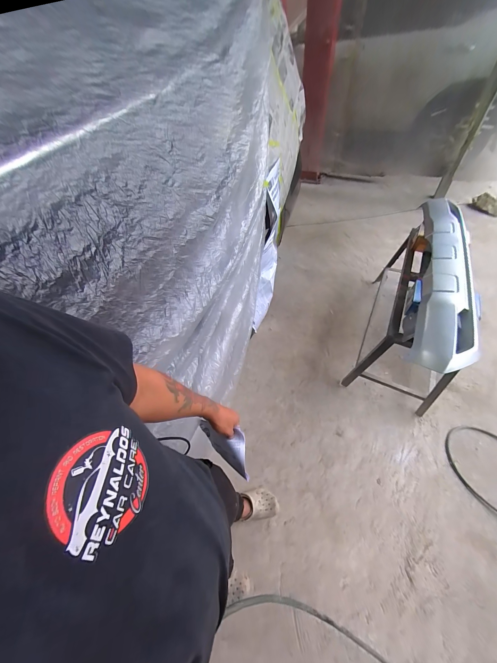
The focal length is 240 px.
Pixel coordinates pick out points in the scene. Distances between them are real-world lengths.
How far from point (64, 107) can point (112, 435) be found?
1.663 feet

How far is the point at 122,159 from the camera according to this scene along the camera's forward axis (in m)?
0.448

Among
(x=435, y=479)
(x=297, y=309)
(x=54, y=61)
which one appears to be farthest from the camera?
(x=297, y=309)

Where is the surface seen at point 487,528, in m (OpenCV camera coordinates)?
(1.022, 0.842, 1.040)

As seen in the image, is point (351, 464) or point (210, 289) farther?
point (351, 464)

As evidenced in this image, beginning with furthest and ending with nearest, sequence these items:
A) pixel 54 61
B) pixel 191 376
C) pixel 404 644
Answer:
pixel 404 644 → pixel 191 376 → pixel 54 61

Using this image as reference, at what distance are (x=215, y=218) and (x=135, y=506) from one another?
2.149 feet

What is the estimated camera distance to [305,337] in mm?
1704

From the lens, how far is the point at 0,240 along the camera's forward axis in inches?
13.30

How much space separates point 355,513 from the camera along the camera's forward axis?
3.562ft

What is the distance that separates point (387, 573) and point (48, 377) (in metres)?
1.379

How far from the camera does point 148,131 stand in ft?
1.624

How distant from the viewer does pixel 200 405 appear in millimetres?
515

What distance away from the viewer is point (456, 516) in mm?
1062

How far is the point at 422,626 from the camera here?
867mm

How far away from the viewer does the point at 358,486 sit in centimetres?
114.8

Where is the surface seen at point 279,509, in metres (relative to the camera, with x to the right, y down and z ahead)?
(0.138, 0.799, 1.093)

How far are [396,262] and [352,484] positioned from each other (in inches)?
59.46

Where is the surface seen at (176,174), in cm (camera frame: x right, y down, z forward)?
(-16.5, -35.9, 55.7)

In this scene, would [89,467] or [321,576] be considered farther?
[321,576]

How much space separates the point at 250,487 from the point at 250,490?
1.2cm

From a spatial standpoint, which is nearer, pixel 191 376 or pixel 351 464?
pixel 191 376

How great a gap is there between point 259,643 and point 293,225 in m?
2.753
